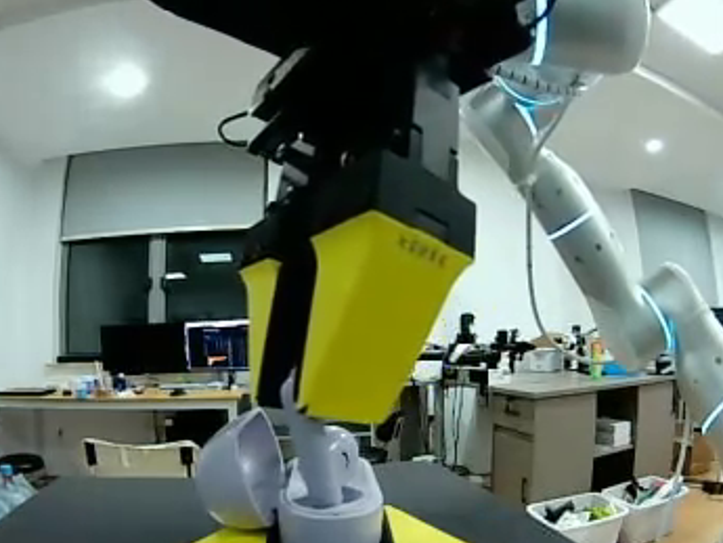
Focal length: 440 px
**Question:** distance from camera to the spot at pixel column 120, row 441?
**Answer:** approximately 2.4 m

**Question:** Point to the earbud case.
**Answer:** column 330, row 535

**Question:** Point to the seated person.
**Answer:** I'd need a view that shows the seated person, and this one doesn't.

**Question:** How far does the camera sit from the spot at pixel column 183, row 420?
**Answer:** approximately 2.2 m

